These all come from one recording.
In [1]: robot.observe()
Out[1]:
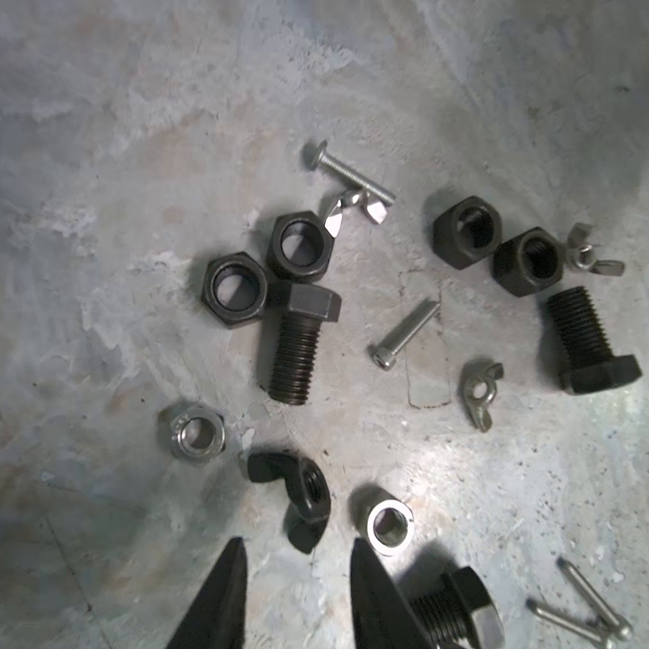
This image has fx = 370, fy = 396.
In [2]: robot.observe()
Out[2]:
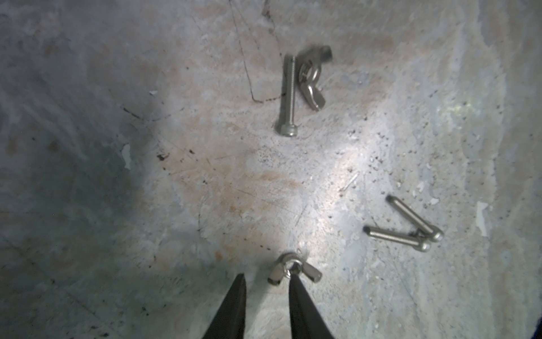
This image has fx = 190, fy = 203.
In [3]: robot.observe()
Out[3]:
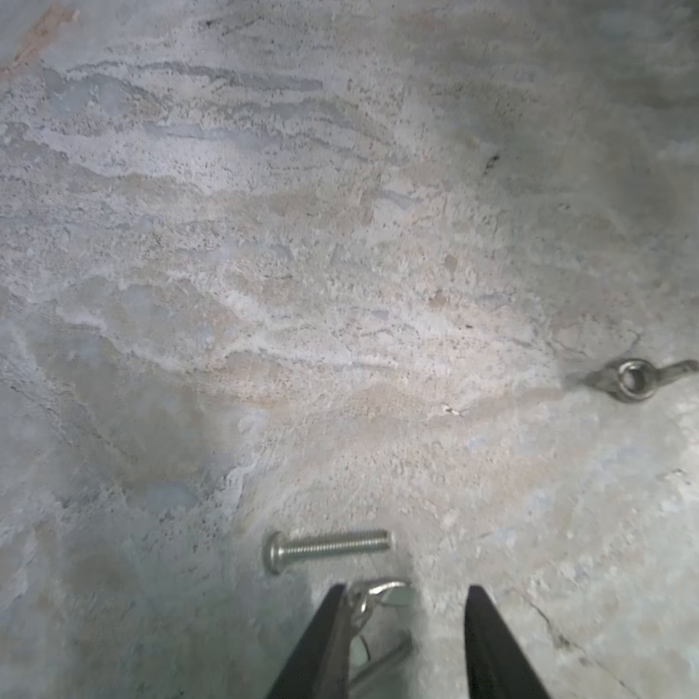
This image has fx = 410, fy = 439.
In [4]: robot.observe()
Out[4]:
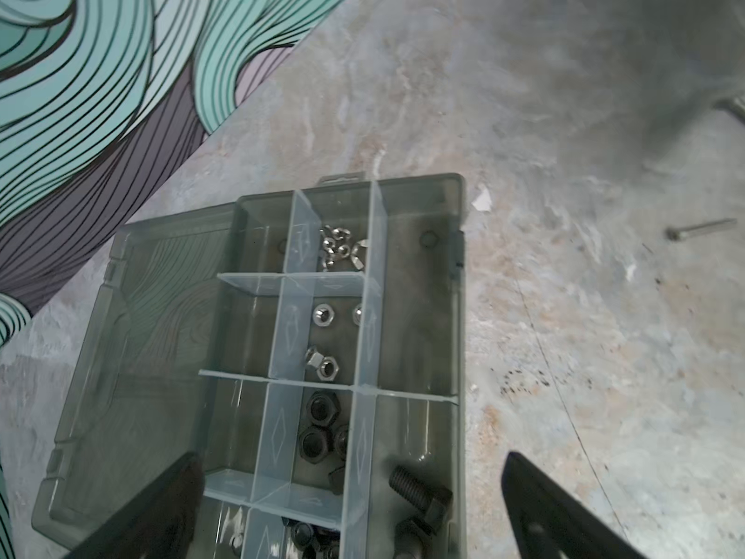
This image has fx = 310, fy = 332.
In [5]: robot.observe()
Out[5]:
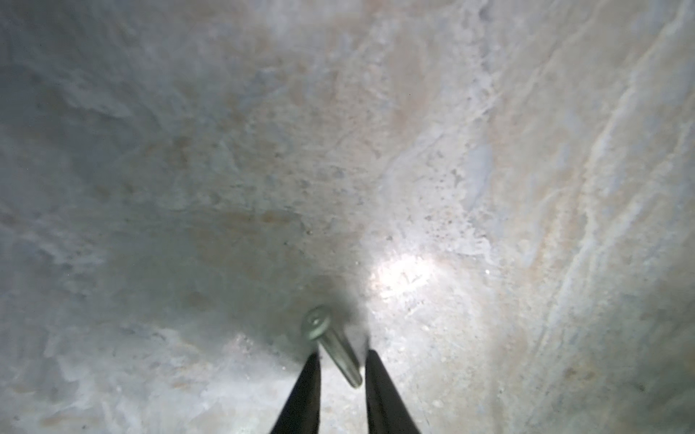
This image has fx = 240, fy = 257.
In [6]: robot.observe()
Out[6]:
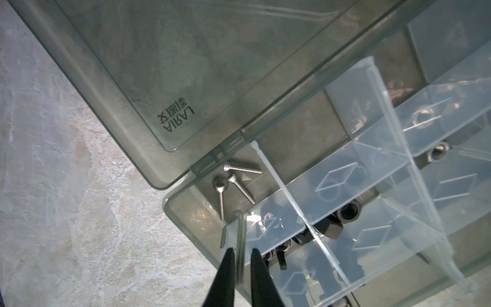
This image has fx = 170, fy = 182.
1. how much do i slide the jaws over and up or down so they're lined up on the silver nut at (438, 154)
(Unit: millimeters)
right 177 mm; up 18 mm
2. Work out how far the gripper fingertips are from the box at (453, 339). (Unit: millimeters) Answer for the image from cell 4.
around 162 mm
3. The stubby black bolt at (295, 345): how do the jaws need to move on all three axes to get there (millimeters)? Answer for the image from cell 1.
left 2 mm; up 26 mm; forward 53 mm
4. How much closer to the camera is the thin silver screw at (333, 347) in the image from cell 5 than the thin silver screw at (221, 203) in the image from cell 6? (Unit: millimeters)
73 mm
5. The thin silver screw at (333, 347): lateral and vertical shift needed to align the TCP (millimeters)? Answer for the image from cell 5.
left 4 mm; up 7 mm
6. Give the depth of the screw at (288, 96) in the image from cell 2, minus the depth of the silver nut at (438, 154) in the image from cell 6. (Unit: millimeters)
-60 mm
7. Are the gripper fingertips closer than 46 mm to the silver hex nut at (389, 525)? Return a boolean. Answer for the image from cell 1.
false
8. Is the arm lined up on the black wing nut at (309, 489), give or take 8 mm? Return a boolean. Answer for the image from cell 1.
false
